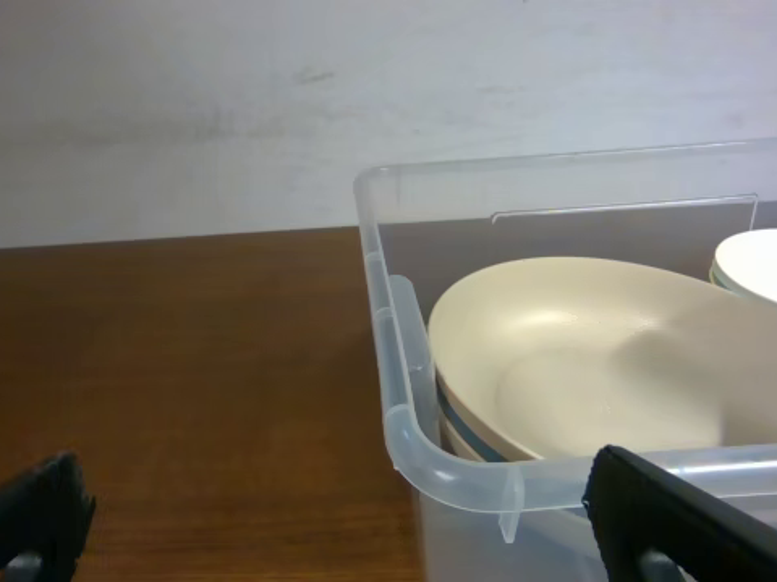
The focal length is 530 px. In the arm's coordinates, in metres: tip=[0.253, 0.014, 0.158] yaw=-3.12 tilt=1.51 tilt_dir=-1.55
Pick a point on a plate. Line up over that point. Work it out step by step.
Plate: pixel (633, 364)
Going straight down, the gripper lands: below the image
Gap right in the image ≈ 0.174 m
Gap up in the image ≈ 0.197 m
Image right, in the arm's axes = (cos(yaw), sin(yaw)) = (cos(-3.12), sin(-3.12)) = (-1.000, -0.022)
Image up, in the arm's axes = (-sin(yaw), cos(yaw)) = (0.022, -1.000)
Move = gap right × image right + gap up × image up = 0.174 × (-1.000, -0.022) + 0.197 × (0.022, -1.000) = (-0.170, -0.201) m
New position = tip + move = (0.253, 0.014) + (-0.170, -0.201) = (0.083, -0.187) m
Distance to move = √((-0.170)² + (-0.201)²) = 0.263 m
Lined up already (within 0.02 m)? 0.263 ≥ 0.02, so no
